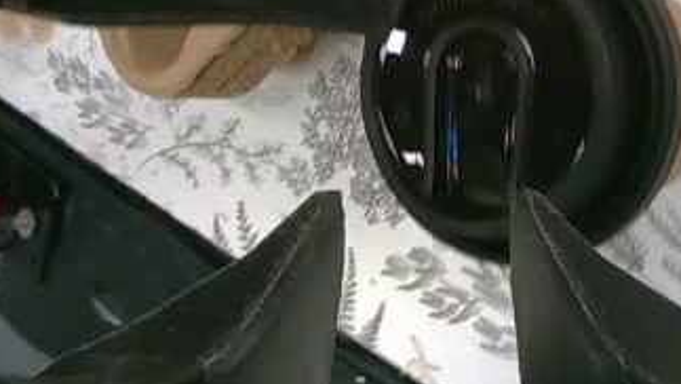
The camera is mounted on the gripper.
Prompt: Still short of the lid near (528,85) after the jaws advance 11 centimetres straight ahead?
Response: no

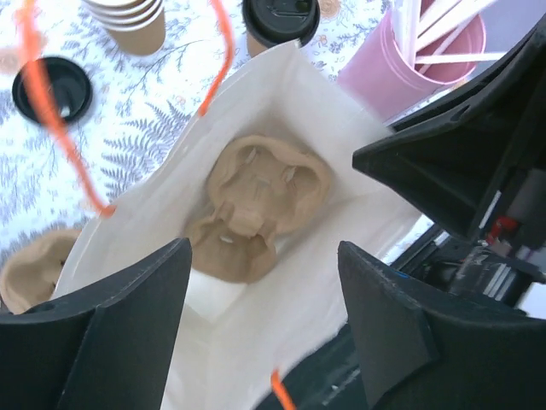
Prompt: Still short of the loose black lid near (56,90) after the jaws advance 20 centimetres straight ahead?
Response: yes

